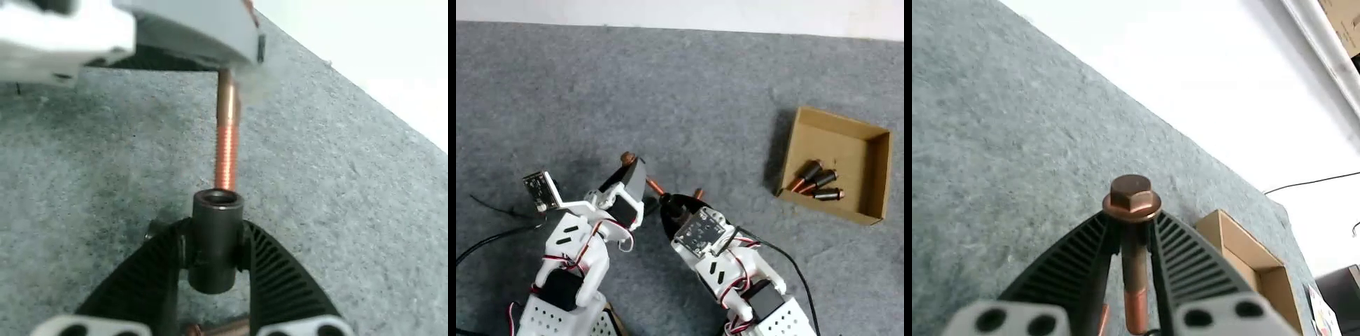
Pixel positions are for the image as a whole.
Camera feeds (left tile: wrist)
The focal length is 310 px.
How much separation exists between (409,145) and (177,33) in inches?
14.70

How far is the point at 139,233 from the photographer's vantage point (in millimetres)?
198

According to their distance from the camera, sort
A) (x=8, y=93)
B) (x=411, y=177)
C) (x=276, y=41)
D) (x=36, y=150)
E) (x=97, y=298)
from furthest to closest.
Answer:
1. (x=276, y=41)
2. (x=411, y=177)
3. (x=8, y=93)
4. (x=36, y=150)
5. (x=97, y=298)

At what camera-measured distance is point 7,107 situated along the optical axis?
0.737 feet

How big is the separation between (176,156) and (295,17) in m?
0.33

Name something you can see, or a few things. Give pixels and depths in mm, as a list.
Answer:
- black sleeve (216, 211): 116 mm

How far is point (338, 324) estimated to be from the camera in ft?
0.24

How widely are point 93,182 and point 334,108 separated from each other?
11.13 inches

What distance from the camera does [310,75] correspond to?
1.357 feet

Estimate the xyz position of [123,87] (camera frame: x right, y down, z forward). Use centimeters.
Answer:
(-9.6, -7.1, 27.8)

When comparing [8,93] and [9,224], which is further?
[8,93]

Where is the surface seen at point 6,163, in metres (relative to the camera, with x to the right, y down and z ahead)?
(-0.141, -0.002, 0.198)

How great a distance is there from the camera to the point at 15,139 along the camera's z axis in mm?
211

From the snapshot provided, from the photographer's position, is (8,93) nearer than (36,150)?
No

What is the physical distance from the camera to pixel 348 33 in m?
0.42

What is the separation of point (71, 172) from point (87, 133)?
0.123 feet

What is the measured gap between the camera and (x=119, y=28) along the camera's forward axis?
67 mm

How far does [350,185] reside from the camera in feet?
0.96
